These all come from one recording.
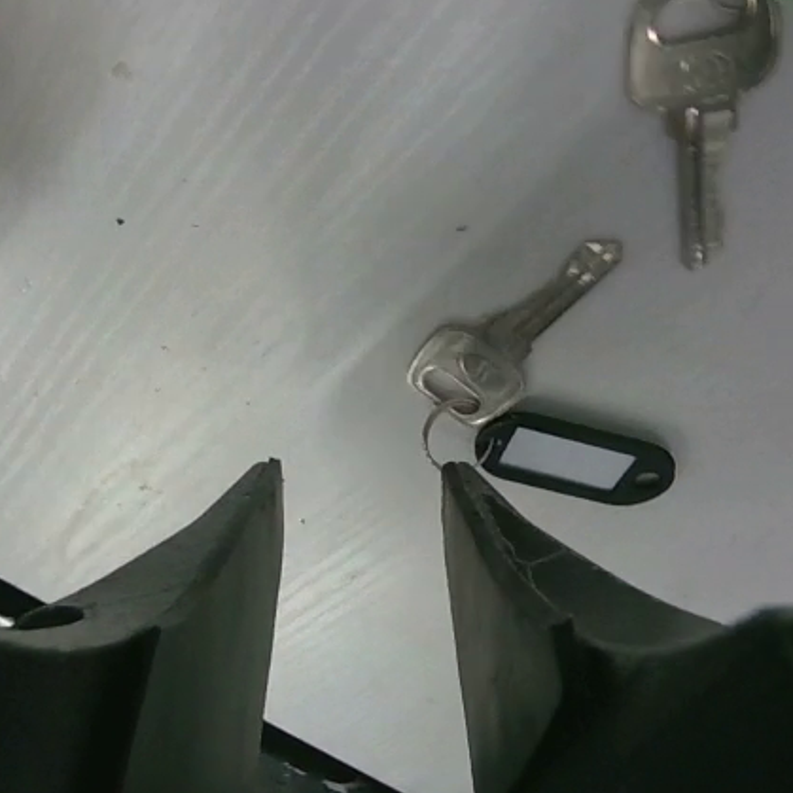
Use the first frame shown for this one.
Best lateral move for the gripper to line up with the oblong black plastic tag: right.
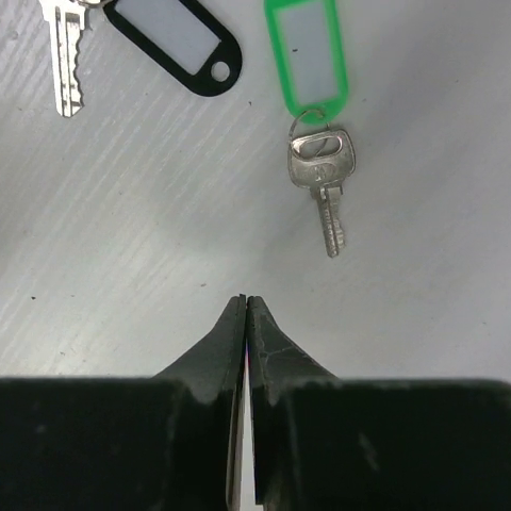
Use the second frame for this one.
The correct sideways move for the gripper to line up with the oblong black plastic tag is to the left.
